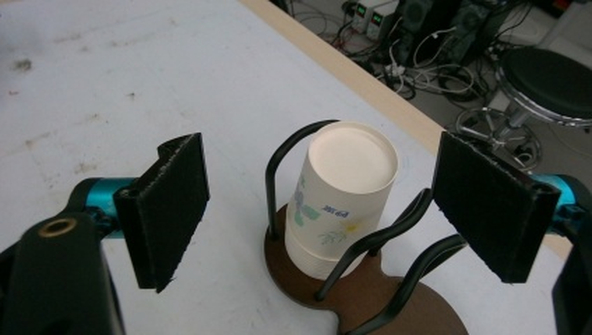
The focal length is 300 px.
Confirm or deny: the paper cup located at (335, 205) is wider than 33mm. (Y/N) Y
